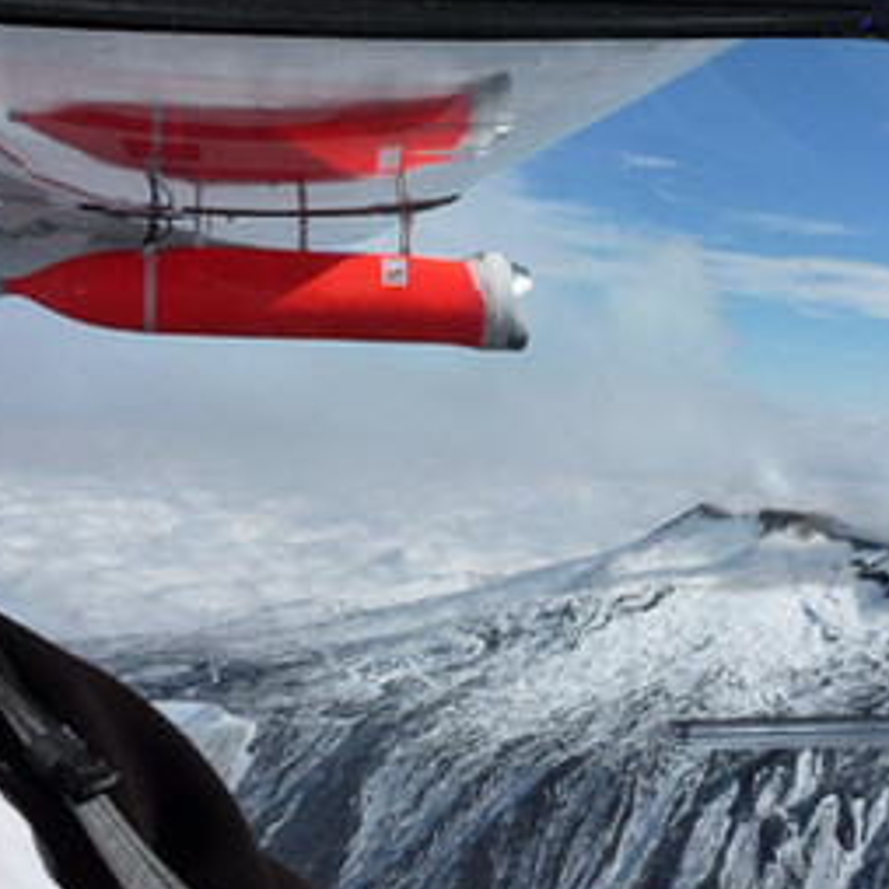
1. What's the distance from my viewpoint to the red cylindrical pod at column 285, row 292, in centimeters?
Around 247.8 centimeters.
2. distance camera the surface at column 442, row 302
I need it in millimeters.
Around 2508 millimeters.
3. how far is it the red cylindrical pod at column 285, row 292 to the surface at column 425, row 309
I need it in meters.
Around 0.245 meters.
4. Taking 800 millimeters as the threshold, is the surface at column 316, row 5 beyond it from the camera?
Yes.
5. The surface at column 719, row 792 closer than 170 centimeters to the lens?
No.
